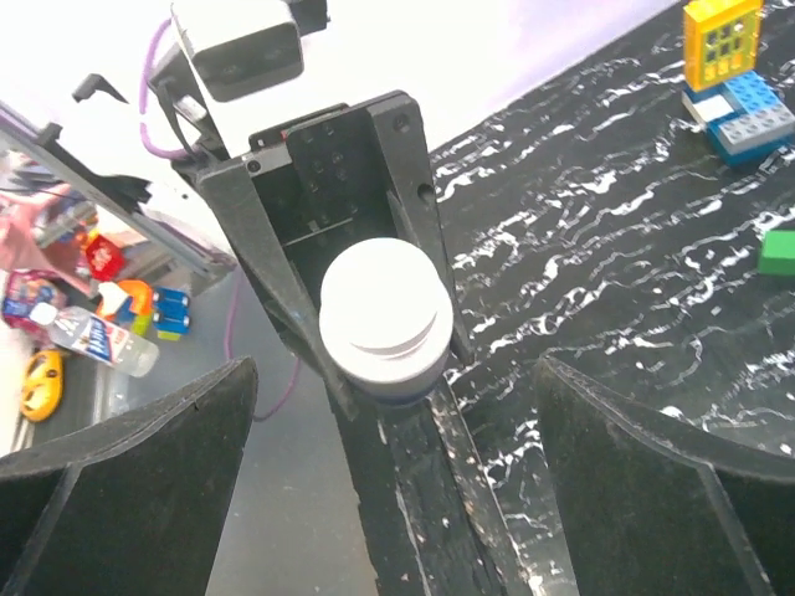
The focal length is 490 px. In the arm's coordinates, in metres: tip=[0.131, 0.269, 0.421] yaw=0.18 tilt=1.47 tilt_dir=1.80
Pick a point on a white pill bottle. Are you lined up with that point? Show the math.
White pill bottle: pixel (385, 298)
Spot straight below the gripper: (579, 542)
Error right in the image ≈ -0.003 m
Error up in the image ≈ 0.025 m
Image right, in the arm's axes = (cos(yaw), sin(yaw)) = (cos(0.18), sin(0.18)) = (0.984, 0.179)
Image up, in the arm's axes = (-sin(yaw), cos(yaw)) = (-0.179, 0.984)
Move = error right * image right + error up * image up = -0.003 * (0.984, 0.179) + 0.025 * (-0.179, 0.984) = (-0.007, 0.024) m
Target = tip + move = (0.131, 0.269) + (-0.007, 0.024) = (0.124, 0.293) m
Distance to move = sqrt((-0.007)^2 + 0.024^2) = 0.025 m
Lined up (within 0.02 m)? 0.025 >= 0.02, so no
